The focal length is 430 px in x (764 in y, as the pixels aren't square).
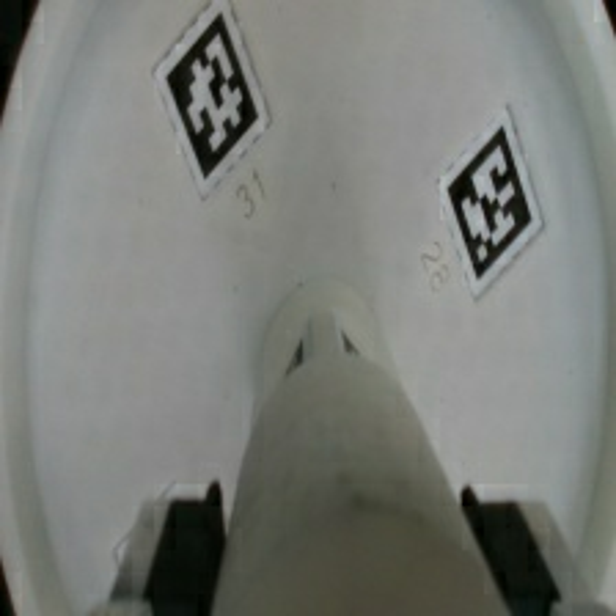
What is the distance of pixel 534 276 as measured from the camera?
5.68 inches

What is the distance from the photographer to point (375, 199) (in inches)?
5.48

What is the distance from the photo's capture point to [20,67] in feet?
0.395

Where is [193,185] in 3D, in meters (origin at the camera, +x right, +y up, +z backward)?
(-0.037, 0.021, -0.136)

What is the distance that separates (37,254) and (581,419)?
181mm

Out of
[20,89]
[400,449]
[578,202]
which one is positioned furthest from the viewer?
[578,202]

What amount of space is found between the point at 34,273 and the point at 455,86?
0.444ft

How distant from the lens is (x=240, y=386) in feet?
0.472

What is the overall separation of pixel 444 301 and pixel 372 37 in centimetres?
5.3

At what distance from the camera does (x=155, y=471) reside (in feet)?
0.478

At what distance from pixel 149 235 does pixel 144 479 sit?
0.046m

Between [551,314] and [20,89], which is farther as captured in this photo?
[551,314]

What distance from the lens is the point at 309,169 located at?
137mm

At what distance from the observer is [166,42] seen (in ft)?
0.429

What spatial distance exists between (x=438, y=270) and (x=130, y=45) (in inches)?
4.08

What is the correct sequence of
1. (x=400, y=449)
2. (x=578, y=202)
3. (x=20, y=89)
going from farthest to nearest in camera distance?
(x=578, y=202)
(x=20, y=89)
(x=400, y=449)

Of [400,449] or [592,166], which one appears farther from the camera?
[592,166]

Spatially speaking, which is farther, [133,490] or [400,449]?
[133,490]

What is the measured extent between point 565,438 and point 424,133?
7.8cm

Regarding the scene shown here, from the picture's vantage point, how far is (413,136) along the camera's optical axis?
5.42 inches

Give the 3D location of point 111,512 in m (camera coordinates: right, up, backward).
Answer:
(-0.067, -0.040, -0.146)

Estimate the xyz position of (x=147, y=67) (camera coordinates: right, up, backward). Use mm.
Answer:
(-50, 40, -131)

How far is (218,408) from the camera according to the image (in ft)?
0.474
